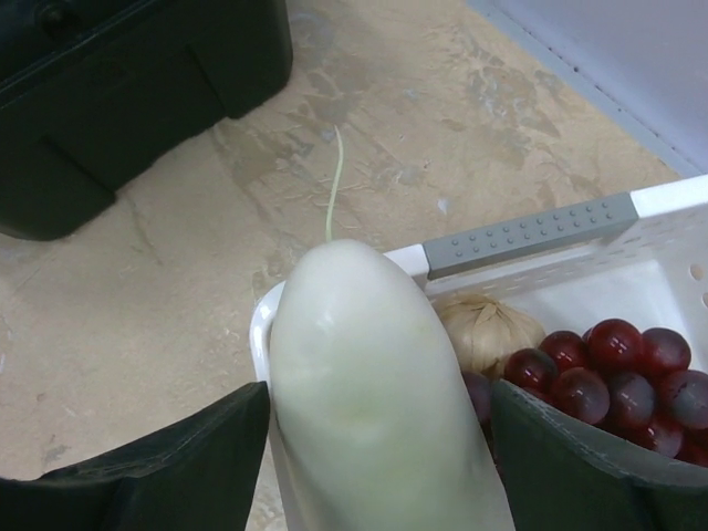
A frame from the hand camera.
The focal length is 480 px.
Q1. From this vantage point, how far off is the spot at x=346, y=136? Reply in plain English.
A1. Measured from the camera, the spot at x=346, y=136 is 0.273 metres away.

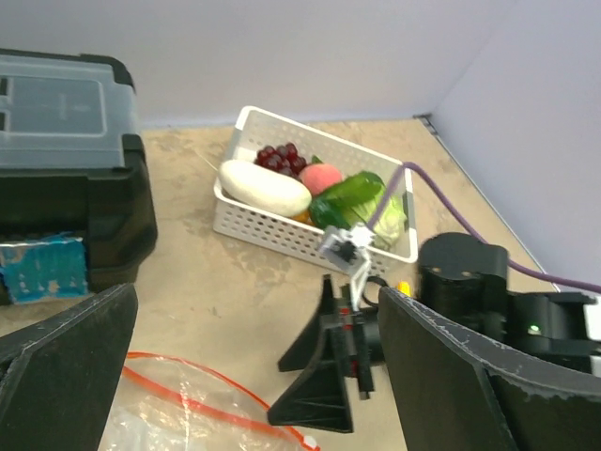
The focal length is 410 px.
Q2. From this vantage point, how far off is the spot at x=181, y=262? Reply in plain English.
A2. Measured from the camera, the spot at x=181, y=262 is 0.531 metres away.

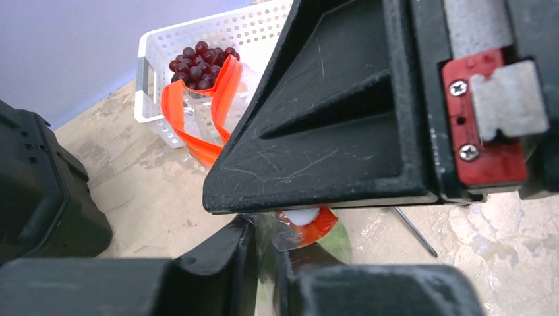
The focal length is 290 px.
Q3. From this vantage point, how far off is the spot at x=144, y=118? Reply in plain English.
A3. Measured from the camera, the spot at x=144, y=118 is 0.378 metres away.

